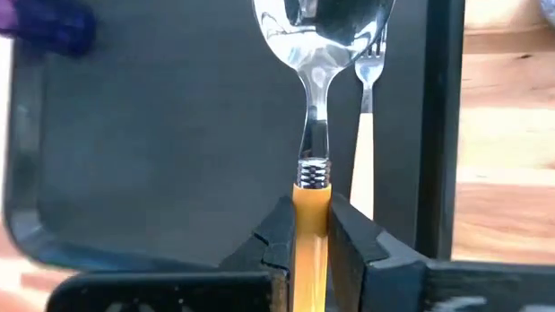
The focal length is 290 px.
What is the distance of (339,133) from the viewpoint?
0.829ft

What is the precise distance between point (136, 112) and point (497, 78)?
1.092ft

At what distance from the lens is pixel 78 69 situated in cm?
33.4

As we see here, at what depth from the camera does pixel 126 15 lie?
31.8cm

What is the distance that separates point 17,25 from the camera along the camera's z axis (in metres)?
0.278

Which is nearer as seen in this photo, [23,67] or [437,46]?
[437,46]

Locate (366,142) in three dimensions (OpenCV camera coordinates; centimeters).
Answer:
(7.4, -1.2, 24.3)

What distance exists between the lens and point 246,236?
10.81 inches

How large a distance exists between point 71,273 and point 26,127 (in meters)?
0.176

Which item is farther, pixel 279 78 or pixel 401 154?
pixel 279 78

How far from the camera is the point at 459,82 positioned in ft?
0.699

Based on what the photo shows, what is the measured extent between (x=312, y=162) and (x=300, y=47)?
0.122ft

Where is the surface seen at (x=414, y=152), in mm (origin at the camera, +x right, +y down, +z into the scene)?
(112, -3, 236)

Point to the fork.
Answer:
[365,131]

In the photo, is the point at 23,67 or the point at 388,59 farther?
the point at 23,67

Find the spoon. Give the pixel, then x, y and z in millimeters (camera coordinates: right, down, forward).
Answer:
(313, 104), at (12, -17, 96)

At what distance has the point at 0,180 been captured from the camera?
0.364 metres

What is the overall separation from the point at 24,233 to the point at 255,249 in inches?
15.38

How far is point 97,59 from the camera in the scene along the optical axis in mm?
327
